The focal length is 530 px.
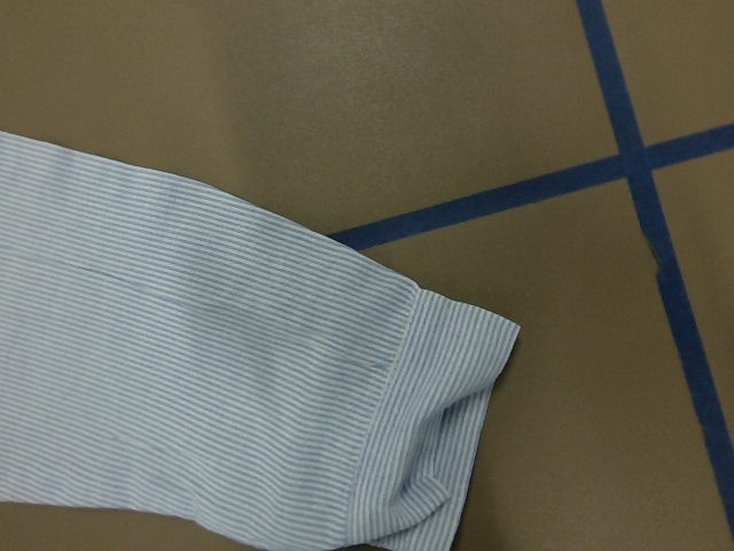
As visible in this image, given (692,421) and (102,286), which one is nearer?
(692,421)

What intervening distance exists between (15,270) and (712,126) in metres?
0.307

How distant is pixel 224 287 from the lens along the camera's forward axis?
0.230m

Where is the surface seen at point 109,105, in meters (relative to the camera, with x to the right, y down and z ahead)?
(-0.118, -0.077, 0.242)

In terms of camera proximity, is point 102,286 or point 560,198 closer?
point 560,198

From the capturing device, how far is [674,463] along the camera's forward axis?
8.18 inches

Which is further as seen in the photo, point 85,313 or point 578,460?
point 85,313

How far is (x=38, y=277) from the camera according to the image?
9.51 inches

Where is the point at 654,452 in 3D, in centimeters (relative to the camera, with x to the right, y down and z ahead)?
(11.3, 7.1, 20.9)

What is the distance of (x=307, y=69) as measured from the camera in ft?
0.762

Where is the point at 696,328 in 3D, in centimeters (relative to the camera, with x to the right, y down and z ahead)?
(13.0, 2.2, 20.9)

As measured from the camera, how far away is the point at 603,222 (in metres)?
0.215

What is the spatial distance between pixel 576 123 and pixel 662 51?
0.148ft

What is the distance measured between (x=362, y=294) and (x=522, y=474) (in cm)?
9.7

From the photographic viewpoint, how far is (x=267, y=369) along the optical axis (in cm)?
22.6

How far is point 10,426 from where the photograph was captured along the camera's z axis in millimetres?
240

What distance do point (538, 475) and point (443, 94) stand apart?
16.2cm

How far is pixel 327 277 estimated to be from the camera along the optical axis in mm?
221

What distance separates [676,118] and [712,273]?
0.064m

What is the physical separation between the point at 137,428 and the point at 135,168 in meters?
0.116

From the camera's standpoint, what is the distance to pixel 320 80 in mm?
231
